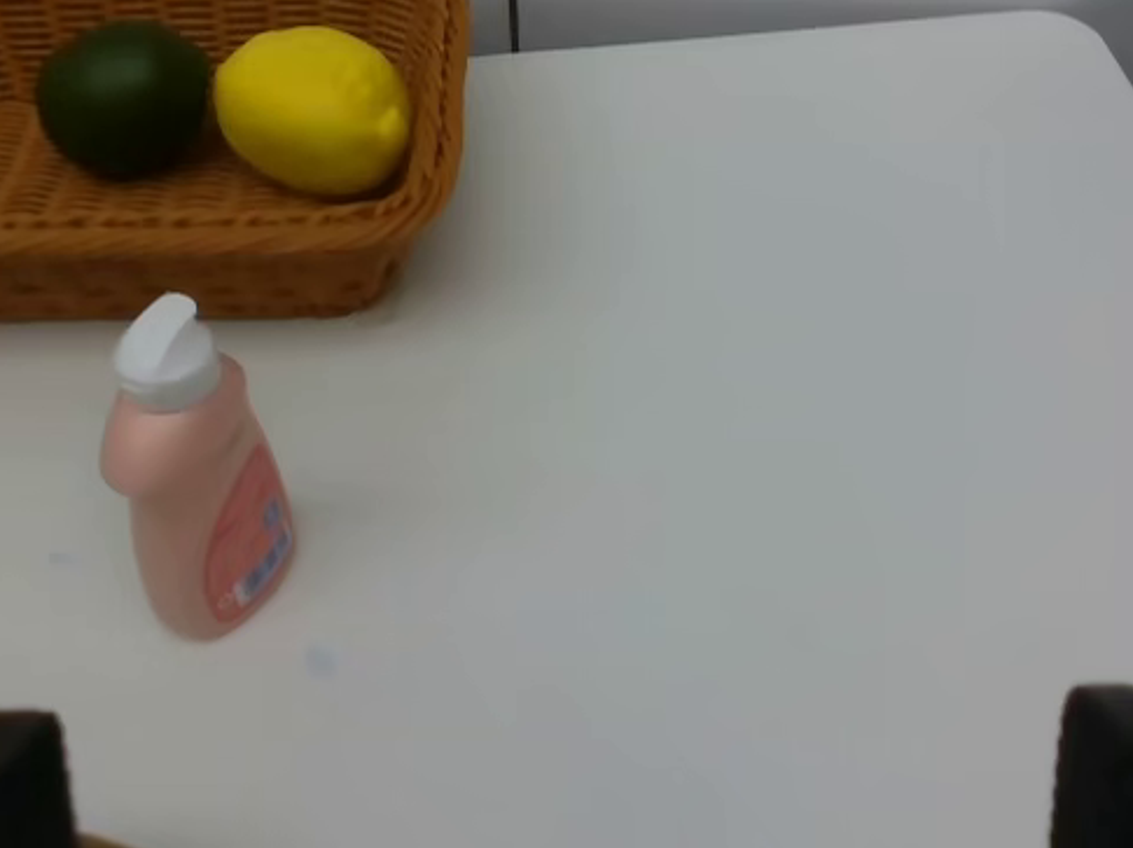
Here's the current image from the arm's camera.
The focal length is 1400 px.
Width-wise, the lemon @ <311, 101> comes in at 7.8 cm.
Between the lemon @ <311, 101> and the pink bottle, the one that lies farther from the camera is the lemon.
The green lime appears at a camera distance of 59.0 cm.
